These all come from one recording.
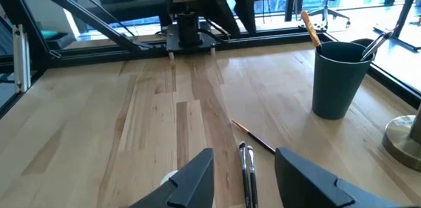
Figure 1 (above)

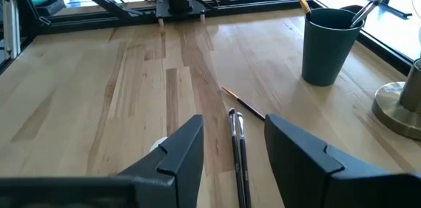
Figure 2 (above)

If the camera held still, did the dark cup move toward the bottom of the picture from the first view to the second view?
no
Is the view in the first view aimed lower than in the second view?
no
